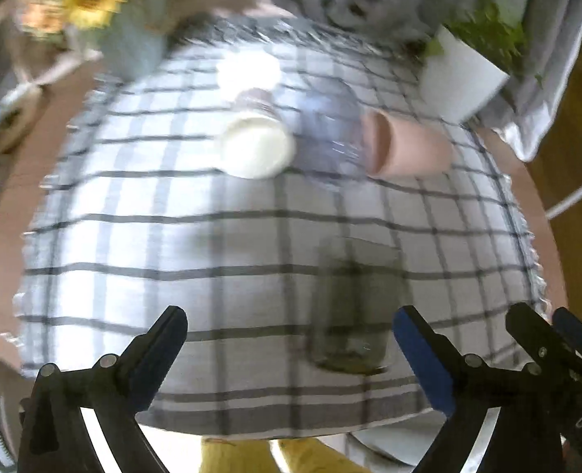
**Tell me: the spot at pixel (485, 155) or the spot at pixel (329, 242), which is nearer the camera?**
spot at pixel (329, 242)

**Distance of the spot at pixel (360, 256) from the lens? Use centimeters. Leave out the unit.**
23.2

**Is the spot at pixel (199, 110) more in the foreground than the spot at pixel (278, 157)?**
no

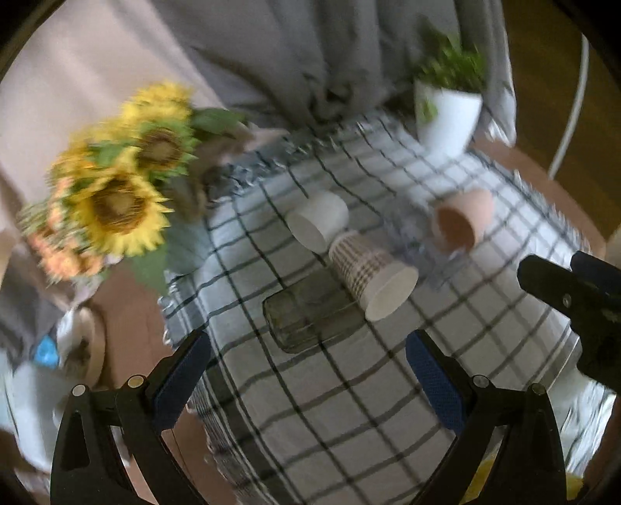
**Tell me: the spot at pixel (424, 184) or the spot at pixel (385, 348), which is nearer the camera?**
spot at pixel (385, 348)

**Distance of the spot at pixel (248, 228) from the lens? Use centimeters. Leave out the unit.**
37.6

**Is the spot at pixel (368, 258) more in the foreground than the spot at pixel (366, 224)?**
yes

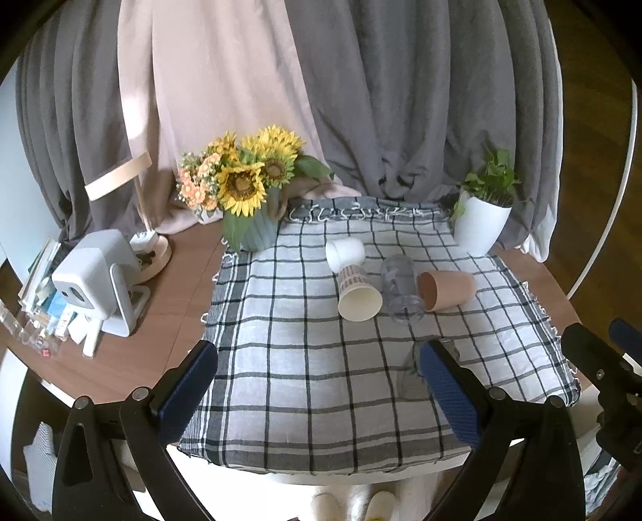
**Tell me: the spot at pixel (265, 383) or the spot at pixel (427, 170), which is nearer the camera?**
spot at pixel (265, 383)

**Distance of the spot at pixel (299, 191) from the lens? Use centimeters. Leave out the unit.**
65.3

**Is the spot at pixel (152, 311) more in the foreground than the spot at pixel (372, 427)?**
no

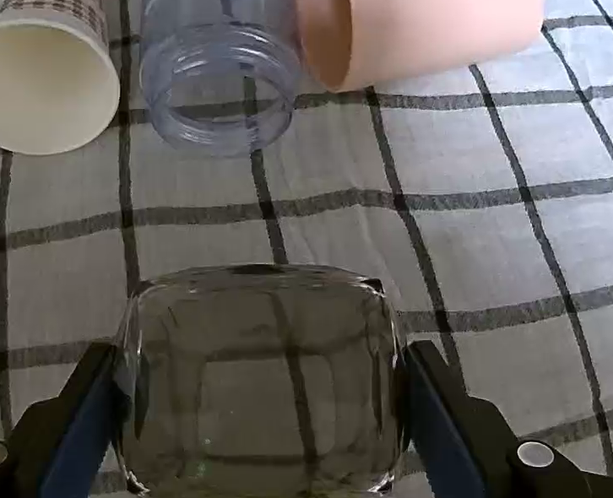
**Tell me: the spot at pixel (338, 311) or the spot at pixel (40, 0), which is nearer the camera?**
spot at pixel (338, 311)

**Distance of the spot at pixel (178, 487) from the lens? Use centimeters. Leave out the unit.**
8.8

